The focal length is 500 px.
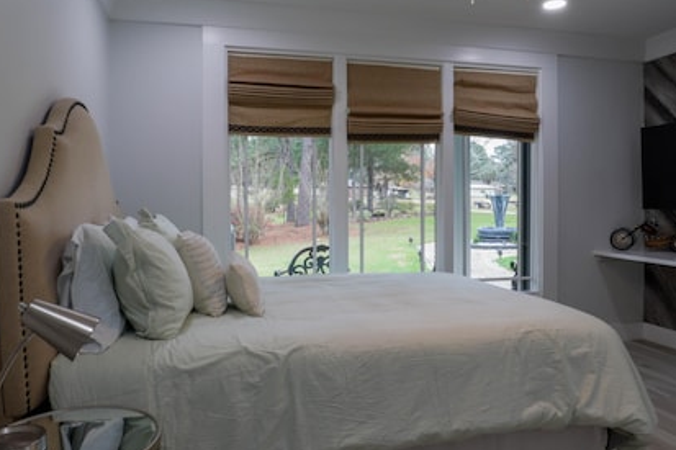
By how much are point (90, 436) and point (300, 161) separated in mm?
2544

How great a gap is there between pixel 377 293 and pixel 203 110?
179cm

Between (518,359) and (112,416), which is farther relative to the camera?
(518,359)

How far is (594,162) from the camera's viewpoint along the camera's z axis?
414cm

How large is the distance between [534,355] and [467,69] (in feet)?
8.61

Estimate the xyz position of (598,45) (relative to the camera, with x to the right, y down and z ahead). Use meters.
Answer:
(2.16, -1.49, 4.03)

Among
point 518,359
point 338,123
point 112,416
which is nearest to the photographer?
point 112,416

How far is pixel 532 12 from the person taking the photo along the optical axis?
3.49 metres

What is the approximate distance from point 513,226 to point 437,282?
171 cm

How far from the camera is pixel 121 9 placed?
3162 mm

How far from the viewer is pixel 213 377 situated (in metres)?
1.59

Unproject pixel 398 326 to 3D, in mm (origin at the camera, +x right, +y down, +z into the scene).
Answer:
(225, 371, 1842)

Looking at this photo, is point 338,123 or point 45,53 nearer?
point 45,53

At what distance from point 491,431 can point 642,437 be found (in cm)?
65

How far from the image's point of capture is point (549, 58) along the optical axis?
3.97 meters

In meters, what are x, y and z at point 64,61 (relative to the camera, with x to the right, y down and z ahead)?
(-1.23, -0.74, 2.24)

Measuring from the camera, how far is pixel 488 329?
6.06ft

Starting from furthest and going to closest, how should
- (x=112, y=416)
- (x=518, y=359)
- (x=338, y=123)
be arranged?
(x=338, y=123) → (x=518, y=359) → (x=112, y=416)

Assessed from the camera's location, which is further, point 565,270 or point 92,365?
point 565,270

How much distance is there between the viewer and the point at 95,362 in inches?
61.7

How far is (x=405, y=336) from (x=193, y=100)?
232 centimetres

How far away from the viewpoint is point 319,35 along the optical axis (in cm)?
349

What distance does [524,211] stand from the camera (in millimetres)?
4162
